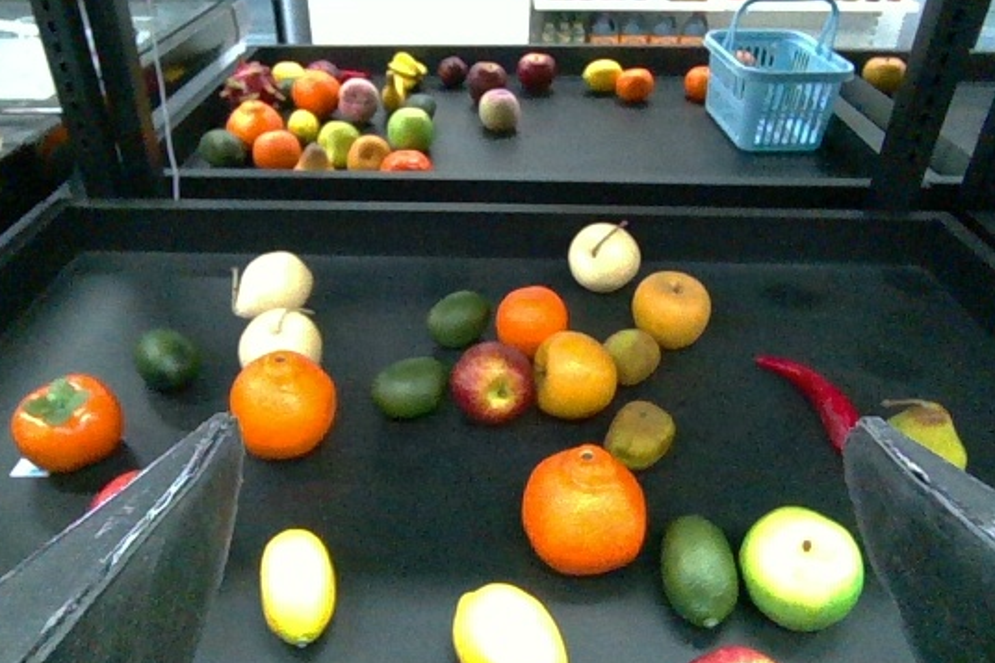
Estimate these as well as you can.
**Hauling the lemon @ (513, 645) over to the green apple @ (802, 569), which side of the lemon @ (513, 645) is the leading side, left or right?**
Right

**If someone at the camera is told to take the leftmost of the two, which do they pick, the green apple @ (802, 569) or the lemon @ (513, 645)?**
The lemon

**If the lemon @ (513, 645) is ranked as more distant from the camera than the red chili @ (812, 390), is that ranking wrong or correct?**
Wrong

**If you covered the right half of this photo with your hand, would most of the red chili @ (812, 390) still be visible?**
No

